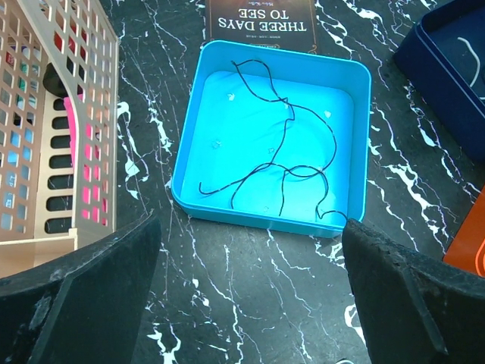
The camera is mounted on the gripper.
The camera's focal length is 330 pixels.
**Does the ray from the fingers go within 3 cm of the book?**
Nope

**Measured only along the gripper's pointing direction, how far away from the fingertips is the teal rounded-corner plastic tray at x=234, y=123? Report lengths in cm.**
21.8 cm

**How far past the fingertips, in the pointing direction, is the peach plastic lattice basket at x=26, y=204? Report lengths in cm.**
11.2 cm

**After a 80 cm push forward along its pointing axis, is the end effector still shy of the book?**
Nope

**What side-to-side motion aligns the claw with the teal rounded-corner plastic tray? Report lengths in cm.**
Left by 2.1 cm

